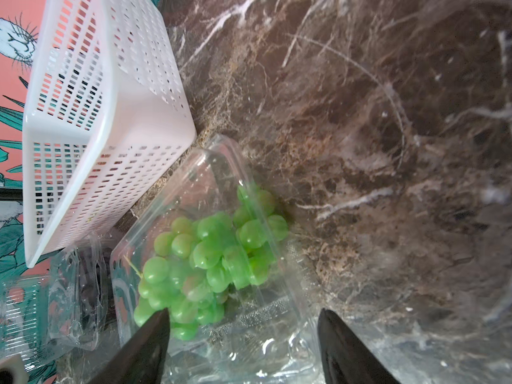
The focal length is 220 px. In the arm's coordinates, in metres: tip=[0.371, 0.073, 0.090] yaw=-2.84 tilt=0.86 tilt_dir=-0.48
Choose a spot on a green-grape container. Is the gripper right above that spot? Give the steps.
Green-grape container: at (260, 346)
Spot straight below the gripper: (312, 282)
Offset right in the image ≈ -0.047 m
Offset up in the image ≈ -0.057 m
Image right, in the arm's axes = (cos(yaw), sin(yaw)) = (cos(-2.84), sin(-2.84)) = (-0.955, -0.297)
Image up, in the arm's axes = (-sin(yaw), cos(yaw)) = (0.297, -0.955)
Move = offset right * image right + offset up * image up = -0.047 * (-0.955, -0.297) + (-0.057) * (0.297, -0.955) = (0.028, 0.068) m
New position = tip + move = (0.371, 0.073) + (0.028, 0.068) = (0.399, 0.141) m
Distance to move = sqrt(0.028^2 + 0.068^2) = 0.074 m
Lined up (within 0.02 m)? 0.074 >= 0.02, so no
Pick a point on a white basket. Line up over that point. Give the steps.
White basket: at (106, 107)
Spot straight below the gripper: (312, 282)
Offset right in the image ≈ -0.084 m
Offset up in the image ≈ 0.107 m
Image right, in the arm's axes = (cos(yaw), sin(yaw)) = (cos(-2.84), sin(-2.84)) = (-0.955, -0.297)
Image up, in the arm's axes = (-sin(yaw), cos(yaw)) = (0.297, -0.955)
Move = offset right * image right + offset up * image up = -0.084 * (-0.955, -0.297) + 0.107 * (0.297, -0.955) = (0.112, -0.077) m
New position = tip + move = (0.371, 0.073) + (0.112, -0.077) = (0.483, -0.004) m
Distance to move = sqrt(0.112^2 + (-0.077)^2) = 0.136 m
Lined up already (within 0.02 m)? 0.136 >= 0.02, so no
